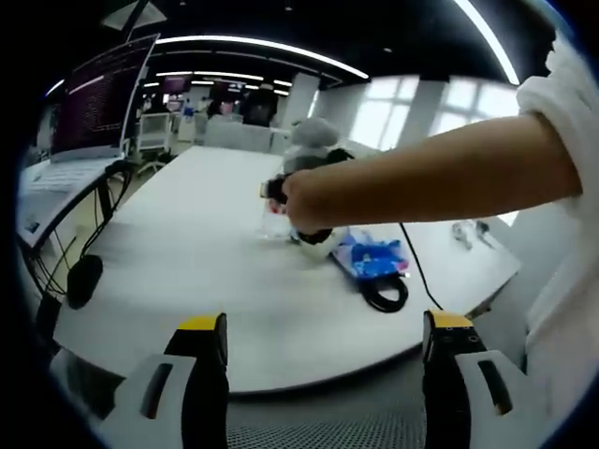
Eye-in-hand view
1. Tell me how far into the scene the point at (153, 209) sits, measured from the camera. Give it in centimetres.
35.0 cm.
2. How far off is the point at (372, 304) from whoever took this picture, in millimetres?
316 mm.
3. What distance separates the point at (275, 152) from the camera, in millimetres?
3070 mm.
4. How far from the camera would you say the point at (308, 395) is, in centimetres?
17.0 cm.
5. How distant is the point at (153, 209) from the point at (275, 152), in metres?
3.008 m.
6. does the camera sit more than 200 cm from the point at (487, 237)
No.
